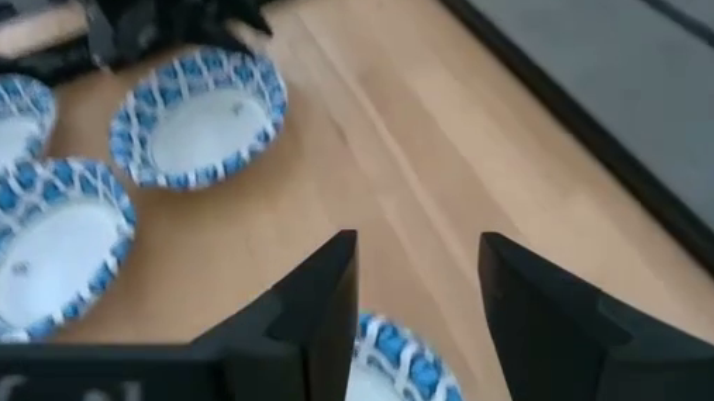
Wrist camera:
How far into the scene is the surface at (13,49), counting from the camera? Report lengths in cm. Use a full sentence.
The distance between the lens and the surface at (13,49) is 61.4 centimetres.

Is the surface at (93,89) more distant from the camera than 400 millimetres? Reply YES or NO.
YES.

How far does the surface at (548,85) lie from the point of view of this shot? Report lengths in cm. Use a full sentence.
From the lens, the surface at (548,85) is about 45.4 centimetres away.

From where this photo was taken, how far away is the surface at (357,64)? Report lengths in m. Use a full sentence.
The surface at (357,64) lies at roughly 0.535 metres from the camera.

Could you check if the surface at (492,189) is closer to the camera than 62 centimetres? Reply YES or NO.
YES.

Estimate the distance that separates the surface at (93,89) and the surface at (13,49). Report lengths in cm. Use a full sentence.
A straight line from the surface at (93,89) to the surface at (13,49) would be 14.9 centimetres long.

